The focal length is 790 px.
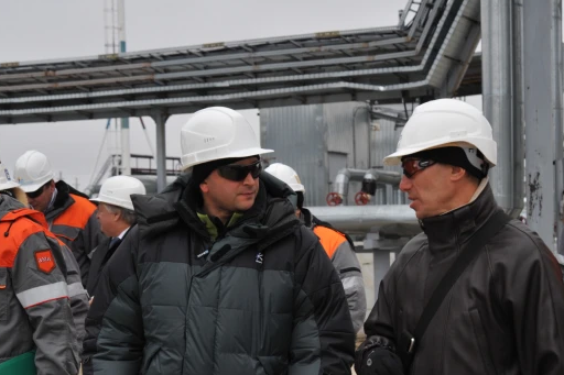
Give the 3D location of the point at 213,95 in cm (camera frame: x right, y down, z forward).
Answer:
(-170, -230, 2003)

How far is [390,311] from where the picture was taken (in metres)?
2.52

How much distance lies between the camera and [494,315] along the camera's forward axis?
219cm

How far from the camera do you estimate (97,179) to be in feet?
95.1

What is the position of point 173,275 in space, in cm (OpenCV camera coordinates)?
(-37, 30, 272)

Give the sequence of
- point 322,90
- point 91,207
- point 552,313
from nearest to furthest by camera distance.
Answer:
point 552,313, point 91,207, point 322,90

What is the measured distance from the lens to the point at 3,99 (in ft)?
73.1

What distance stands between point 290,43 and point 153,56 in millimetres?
3683

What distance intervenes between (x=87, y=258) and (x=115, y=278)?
299cm

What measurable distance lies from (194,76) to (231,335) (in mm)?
17487

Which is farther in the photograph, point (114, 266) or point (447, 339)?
point (114, 266)

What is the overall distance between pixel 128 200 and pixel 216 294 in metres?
2.53

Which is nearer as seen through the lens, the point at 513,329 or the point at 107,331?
the point at 513,329

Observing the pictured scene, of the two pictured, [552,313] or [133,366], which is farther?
[133,366]

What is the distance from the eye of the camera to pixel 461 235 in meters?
2.33

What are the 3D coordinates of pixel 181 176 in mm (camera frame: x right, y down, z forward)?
(-372, -40, 2975)

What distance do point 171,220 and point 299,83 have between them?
16273 millimetres

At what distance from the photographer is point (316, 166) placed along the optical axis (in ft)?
69.6

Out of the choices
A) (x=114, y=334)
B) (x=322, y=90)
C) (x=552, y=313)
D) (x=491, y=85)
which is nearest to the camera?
(x=552, y=313)

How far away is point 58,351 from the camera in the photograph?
3173 mm

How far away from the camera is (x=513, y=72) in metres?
9.31

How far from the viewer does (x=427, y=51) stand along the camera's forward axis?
15966 mm

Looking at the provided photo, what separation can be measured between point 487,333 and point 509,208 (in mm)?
7183
